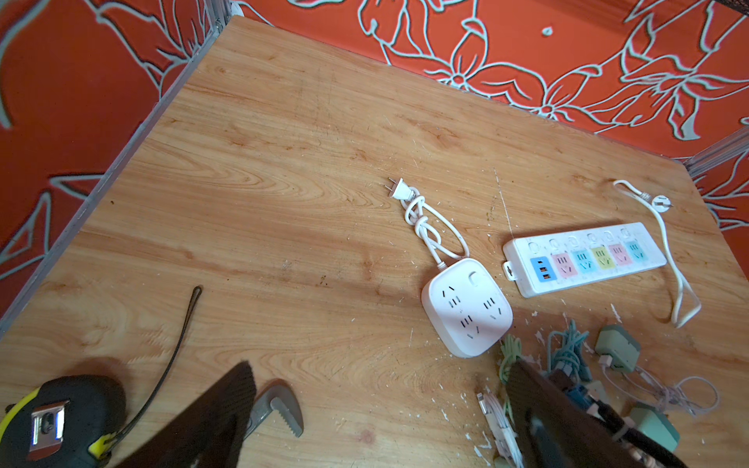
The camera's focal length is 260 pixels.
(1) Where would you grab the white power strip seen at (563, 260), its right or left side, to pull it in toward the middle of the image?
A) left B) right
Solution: A)
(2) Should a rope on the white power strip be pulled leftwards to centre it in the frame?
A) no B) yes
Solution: B)
